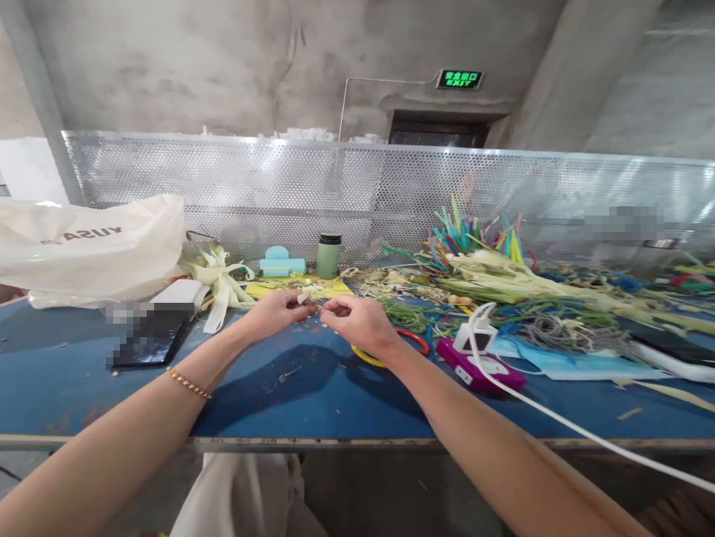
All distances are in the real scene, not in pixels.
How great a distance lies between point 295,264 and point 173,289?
14.36 inches

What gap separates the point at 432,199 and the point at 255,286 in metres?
0.64

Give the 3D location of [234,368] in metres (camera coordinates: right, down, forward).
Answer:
(-0.172, 0.187, 0.293)

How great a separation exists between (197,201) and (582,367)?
938 millimetres

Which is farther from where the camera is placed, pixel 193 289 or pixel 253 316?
pixel 193 289

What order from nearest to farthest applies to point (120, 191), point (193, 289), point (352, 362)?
point (352, 362)
point (193, 289)
point (120, 191)

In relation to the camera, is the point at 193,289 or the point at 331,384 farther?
the point at 193,289

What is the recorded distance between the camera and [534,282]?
0.68 m

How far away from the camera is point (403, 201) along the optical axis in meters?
0.80

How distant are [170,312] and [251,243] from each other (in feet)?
1.29

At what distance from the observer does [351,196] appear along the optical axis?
0.76 m

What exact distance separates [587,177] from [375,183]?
25.00 inches

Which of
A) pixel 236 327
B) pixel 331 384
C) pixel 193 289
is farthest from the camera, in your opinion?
pixel 193 289

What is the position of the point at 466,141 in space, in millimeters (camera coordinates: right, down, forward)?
(1006, -1641, 2637)

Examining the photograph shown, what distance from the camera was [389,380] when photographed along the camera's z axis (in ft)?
1.08

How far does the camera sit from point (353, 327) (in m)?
0.29

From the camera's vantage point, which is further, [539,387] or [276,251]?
[276,251]

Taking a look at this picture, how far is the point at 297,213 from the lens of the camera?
0.70 metres

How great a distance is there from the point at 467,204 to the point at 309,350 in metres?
0.75

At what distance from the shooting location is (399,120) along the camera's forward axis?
2.24 metres

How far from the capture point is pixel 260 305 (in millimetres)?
278

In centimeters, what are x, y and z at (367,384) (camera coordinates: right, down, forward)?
(1.0, 20.1, 31.4)

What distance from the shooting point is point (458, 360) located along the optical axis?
375 millimetres
